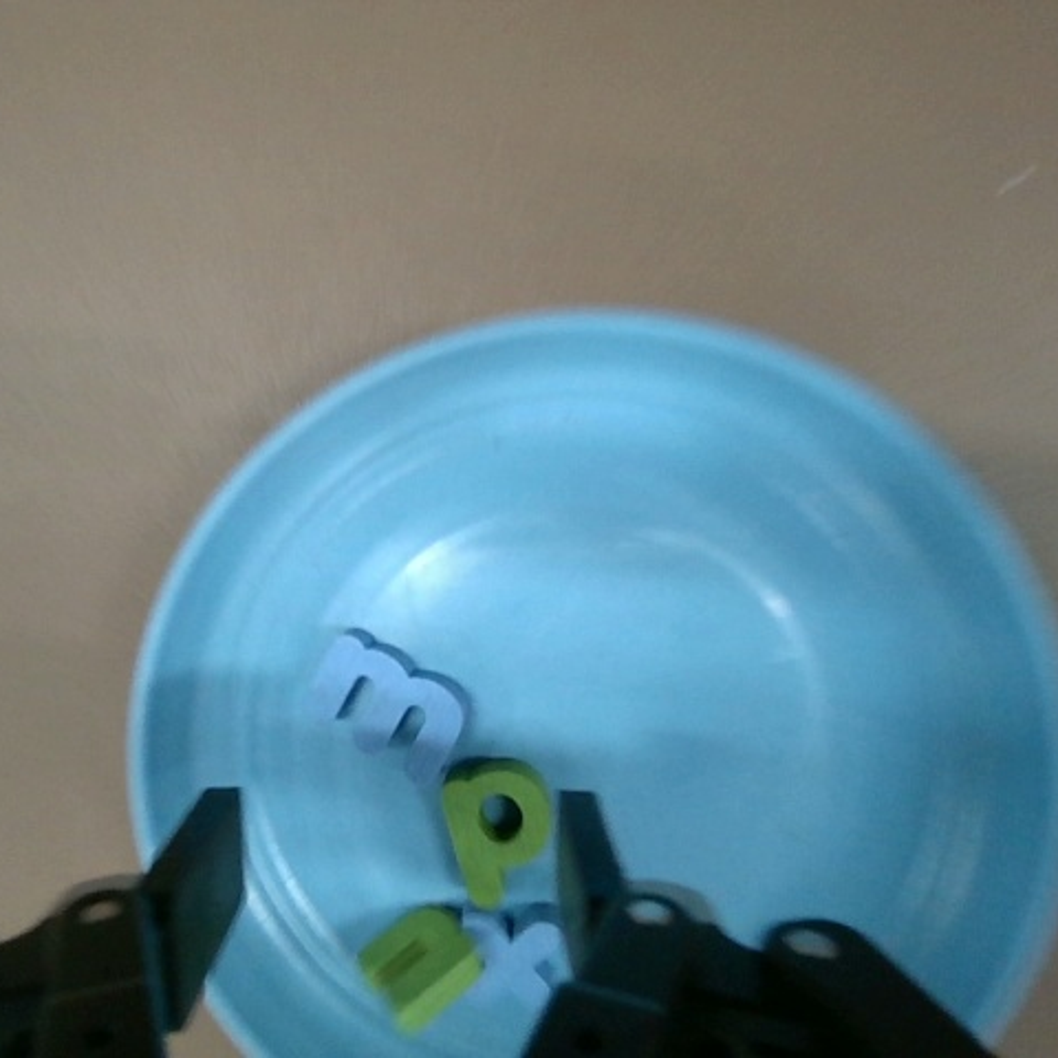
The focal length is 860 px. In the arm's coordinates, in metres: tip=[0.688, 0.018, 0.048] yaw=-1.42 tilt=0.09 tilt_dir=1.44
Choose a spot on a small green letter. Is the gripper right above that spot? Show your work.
Small green letter: at (422, 959)
Where the gripper would land: (422, 786)
Offset right in the picture ≈ -0.001 m
Offset up in the picture ≈ -0.039 m
Picture right, in the arm's axes = (cos(yaw), sin(yaw)) = (cos(-1.42), sin(-1.42)) = (0.150, -0.989)
Picture up, in the arm's axes = (-sin(yaw), cos(yaw)) = (0.989, 0.150)
Move = offset right × picture right + offset up × picture up = -0.001 × (0.150, -0.989) + (-0.039) × (0.989, 0.150) = (-0.039, -0.005) m
Target = tip + move = (0.688, 0.018) + (-0.039, -0.005) = (0.649, 0.013) m
Distance to move = √((-0.039)² + (-0.005)²) = 0.039 m
Lined up (within 0.02 m)? 0.039 ≥ 0.02, so no
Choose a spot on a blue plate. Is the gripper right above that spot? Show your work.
Blue plate: at (715, 594)
Where the gripper would land: (422, 786)
Offset right in the picture ≈ 0.069 m
Offset up in the picture ≈ 0.046 m
Picture right, in the arm's axes = (cos(yaw), sin(yaw)) = (cos(-1.42), sin(-1.42)) = (0.150, -0.989)
Picture up, in the arm's axes = (-sin(yaw), cos(yaw)) = (0.989, 0.150)
Move = offset right × picture right + offset up × picture up = 0.069 × (0.150, -0.989) + 0.046 × (0.989, 0.150) = (0.056, -0.061) m
Target = tip + move = (0.688, 0.018) + (0.056, -0.061) = (0.744, -0.043) m
Distance to move = √(0.056² + (-0.061)²) = 0.083 m
Lined up (within 0.02 m)? 0.083 ≥ 0.02, so no
